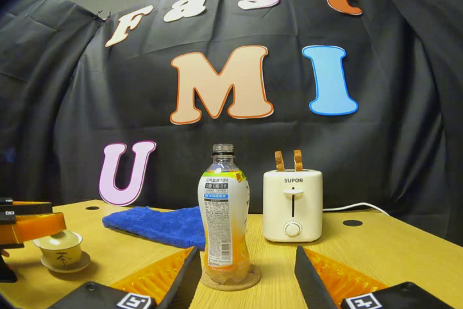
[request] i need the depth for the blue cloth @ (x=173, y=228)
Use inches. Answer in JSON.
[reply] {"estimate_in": 17.2}
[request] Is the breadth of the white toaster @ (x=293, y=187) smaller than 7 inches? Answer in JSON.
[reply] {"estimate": true}
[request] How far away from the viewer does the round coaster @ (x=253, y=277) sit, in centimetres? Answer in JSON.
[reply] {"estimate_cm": 26.1}
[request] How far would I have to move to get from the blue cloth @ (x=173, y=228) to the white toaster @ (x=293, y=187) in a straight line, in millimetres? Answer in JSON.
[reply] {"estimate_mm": 292}
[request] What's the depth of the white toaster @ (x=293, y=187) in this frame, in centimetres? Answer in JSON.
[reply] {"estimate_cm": 39.8}
